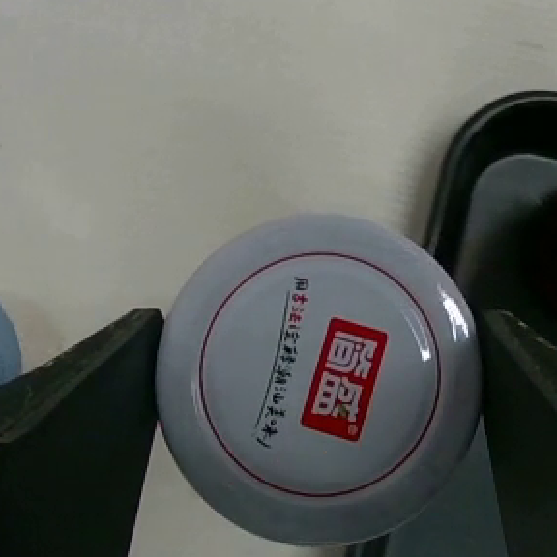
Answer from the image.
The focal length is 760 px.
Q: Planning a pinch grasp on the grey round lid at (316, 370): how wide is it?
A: I'd say 58 mm.
